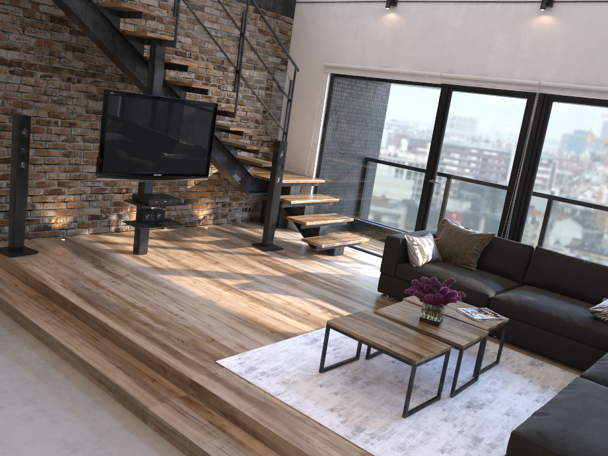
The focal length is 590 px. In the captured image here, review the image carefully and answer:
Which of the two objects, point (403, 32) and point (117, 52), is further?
point (403, 32)

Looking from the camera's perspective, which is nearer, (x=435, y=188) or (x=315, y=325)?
(x=315, y=325)

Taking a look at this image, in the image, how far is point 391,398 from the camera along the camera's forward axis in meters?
3.48

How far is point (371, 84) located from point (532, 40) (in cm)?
190

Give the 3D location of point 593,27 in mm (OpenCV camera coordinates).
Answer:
(2580, -1787, 5219)

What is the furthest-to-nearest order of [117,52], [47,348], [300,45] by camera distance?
[300,45] → [117,52] → [47,348]

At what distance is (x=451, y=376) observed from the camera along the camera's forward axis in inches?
154

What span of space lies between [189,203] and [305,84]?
213cm

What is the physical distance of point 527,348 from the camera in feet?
15.0

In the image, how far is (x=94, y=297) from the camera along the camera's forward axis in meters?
4.40

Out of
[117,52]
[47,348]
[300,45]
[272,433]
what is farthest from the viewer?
[300,45]

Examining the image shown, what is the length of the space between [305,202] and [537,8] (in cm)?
307

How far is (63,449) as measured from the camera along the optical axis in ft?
9.53

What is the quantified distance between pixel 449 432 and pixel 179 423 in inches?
57.6

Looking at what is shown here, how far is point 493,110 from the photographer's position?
595 cm

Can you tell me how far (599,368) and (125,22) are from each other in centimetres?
511

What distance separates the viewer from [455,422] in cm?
332

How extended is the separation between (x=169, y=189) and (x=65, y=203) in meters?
1.24

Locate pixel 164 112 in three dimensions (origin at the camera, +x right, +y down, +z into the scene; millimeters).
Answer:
(-1256, -1037, 5258)

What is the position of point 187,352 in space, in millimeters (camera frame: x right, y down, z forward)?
(-741, 791, 3708)

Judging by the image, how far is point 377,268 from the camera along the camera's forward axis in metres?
6.38

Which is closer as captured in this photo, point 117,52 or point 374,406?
point 374,406

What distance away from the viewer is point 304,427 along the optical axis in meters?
3.04
